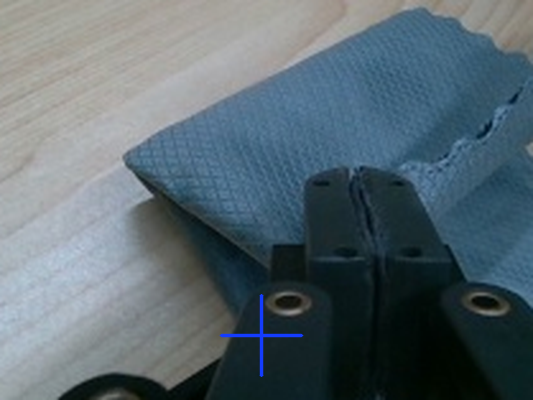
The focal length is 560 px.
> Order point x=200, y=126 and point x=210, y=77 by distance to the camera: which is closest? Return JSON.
{"estimate": "point x=200, y=126"}
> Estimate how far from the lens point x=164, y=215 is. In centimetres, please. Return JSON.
{"estimate_cm": 16.1}
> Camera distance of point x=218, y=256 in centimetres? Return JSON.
{"estimate_cm": 15.0}
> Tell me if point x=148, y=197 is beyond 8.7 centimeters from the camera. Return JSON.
{"estimate": true}
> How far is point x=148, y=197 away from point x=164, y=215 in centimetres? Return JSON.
{"estimate_cm": 0.7}
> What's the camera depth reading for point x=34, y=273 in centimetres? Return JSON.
{"estimate_cm": 14.7}
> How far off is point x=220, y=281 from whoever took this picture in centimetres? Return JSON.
{"estimate_cm": 14.9}
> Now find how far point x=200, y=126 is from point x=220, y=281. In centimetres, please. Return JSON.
{"estimate_cm": 4.2}
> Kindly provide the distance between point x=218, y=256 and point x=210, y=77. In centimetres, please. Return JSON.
{"estimate_cm": 6.7}
